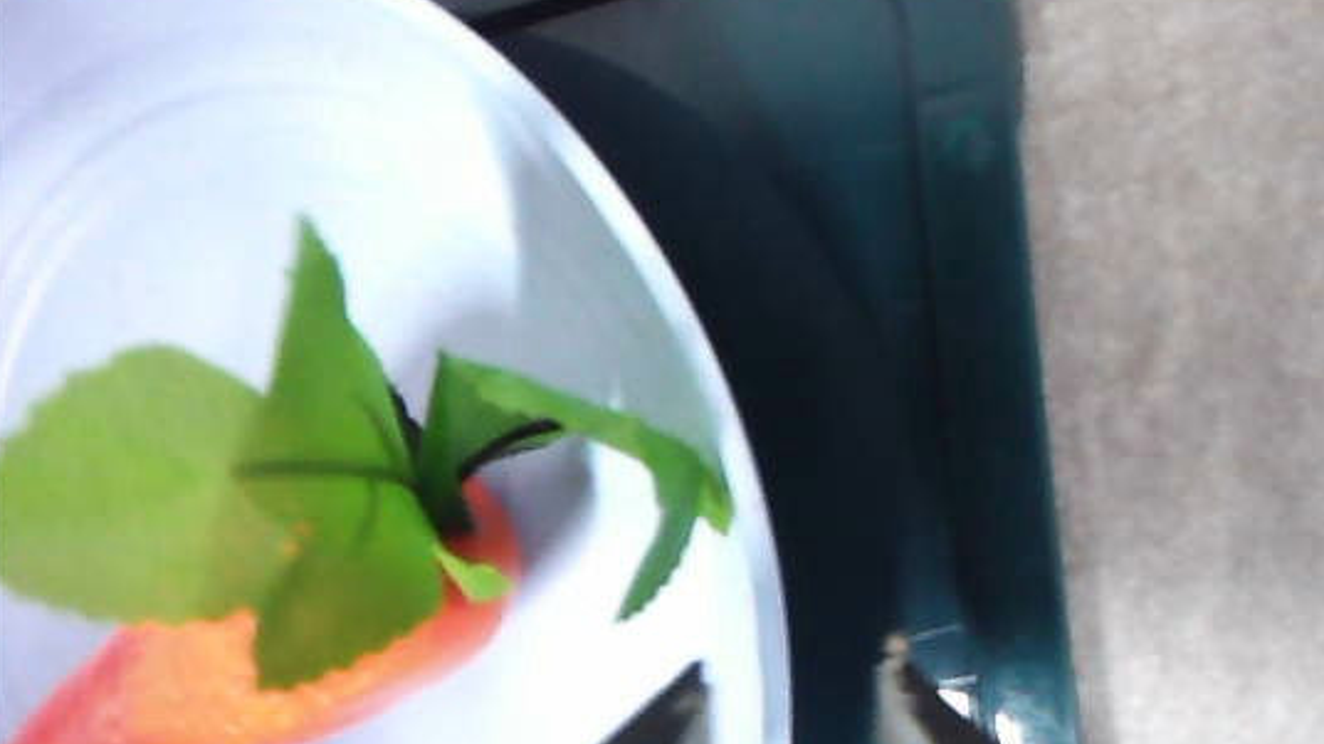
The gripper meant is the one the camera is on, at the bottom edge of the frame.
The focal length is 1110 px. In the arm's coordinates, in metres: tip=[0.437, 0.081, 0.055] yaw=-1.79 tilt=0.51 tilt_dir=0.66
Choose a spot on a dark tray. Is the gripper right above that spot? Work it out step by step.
Dark tray: pixel (786, 63)
Where the gripper would land: (806, 741)
Offset right in the image ≈ -0.012 m
Offset up in the image ≈ 0.081 m
Image right, in the arm's axes = (cos(yaw), sin(yaw)) = (cos(-1.79), sin(-1.79)) = (-0.217, -0.976)
Image up, in the arm's axes = (-sin(yaw), cos(yaw)) = (0.976, -0.217)
Move = offset right · image right + offset up · image up = -0.012 · (-0.217, -0.976) + 0.081 · (0.976, -0.217) = (0.082, -0.006) m
New position = tip + move = (0.437, 0.081) + (0.082, -0.006) = (0.519, 0.075) m
Distance to move = √(0.082² + (-0.006)²) = 0.082 m
Lined up (within 0.02 m)? 0.082 ≥ 0.02, so no
